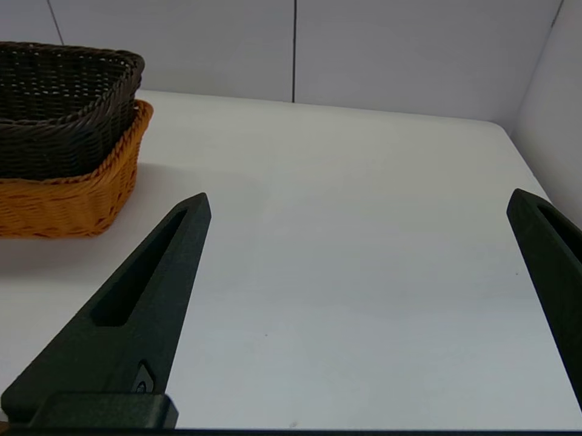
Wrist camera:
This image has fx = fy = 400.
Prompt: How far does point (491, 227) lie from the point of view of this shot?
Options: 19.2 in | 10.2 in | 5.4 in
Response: 19.2 in

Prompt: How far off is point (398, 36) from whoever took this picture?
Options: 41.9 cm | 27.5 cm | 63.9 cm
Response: 63.9 cm

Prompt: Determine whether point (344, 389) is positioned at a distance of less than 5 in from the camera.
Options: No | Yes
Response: No

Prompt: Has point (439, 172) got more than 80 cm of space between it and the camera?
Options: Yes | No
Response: No

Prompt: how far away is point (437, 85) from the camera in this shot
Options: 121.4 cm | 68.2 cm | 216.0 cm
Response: 68.2 cm

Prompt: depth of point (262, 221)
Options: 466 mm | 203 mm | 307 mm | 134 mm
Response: 466 mm

